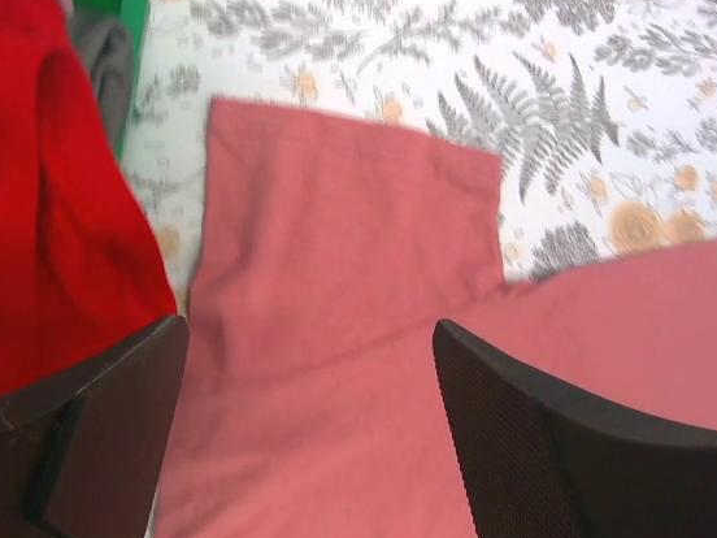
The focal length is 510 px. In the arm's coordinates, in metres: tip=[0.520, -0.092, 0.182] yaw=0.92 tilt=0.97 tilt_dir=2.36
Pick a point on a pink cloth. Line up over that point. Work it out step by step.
Pink cloth: pixel (351, 231)
Going straight down, the gripper lands at: (257, 320)
Gap right in the picture ≈ 0.057 m
Gap up in the picture ≈ 0.055 m
Picture right, in the arm's axes = (cos(yaw), sin(yaw)) = (cos(0.92), sin(0.92)) = (0.606, 0.796)
Picture up, in the arm's axes = (-sin(yaw), cos(yaw)) = (-0.796, 0.606)
Move = gap right × picture right + gap up × picture up = 0.057 × (0.606, 0.796) + 0.055 × (-0.796, 0.606) = (-0.009, 0.079) m
New position = tip + move = (0.520, -0.092) + (-0.009, 0.079) = (0.511, -0.013) m
Length of the move = √((-0.009)² + 0.079²) = 0.080 m
Lined up before moving (within 0.02 m)? 0.080 ≥ 0.02, so no
